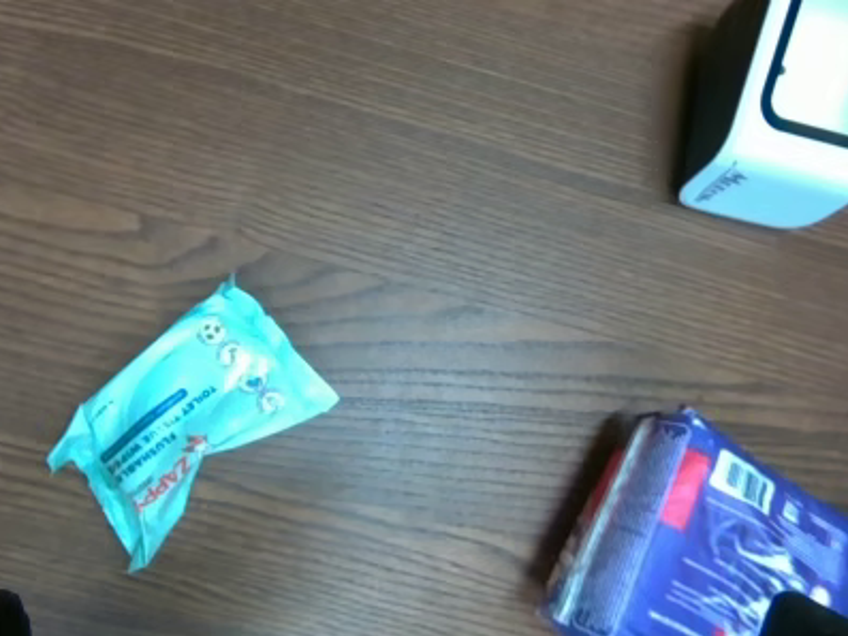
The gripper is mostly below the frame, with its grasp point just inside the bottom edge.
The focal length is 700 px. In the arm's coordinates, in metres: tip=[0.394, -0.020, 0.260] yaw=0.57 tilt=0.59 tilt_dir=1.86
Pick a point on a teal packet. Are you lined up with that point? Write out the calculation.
Teal packet: at (218, 385)
Where the gripper would land: (282, 503)
Gap right in the picture ≈ -0.033 m
Gap up in the picture ≈ 0.057 m
Picture right, in the arm's axes = (cos(yaw), sin(yaw)) = (cos(0.57), sin(0.57)) = (0.842, 0.540)
Picture up, in the arm's axes = (-sin(yaw), cos(yaw)) = (-0.540, 0.842)
Move = gap right * picture right + gap up * picture up = -0.033 * (0.842, 0.540) + 0.057 * (-0.540, 0.842) = (-0.059, 0.030) m
Target = tip + move = (0.394, -0.020) + (-0.059, 0.030) = (0.335, 0.010) m
Length of the move = sqrt((-0.059)^2 + 0.030^2) = 0.066 m
Lined up (within 0.02 m)? 0.066 >= 0.02, so no
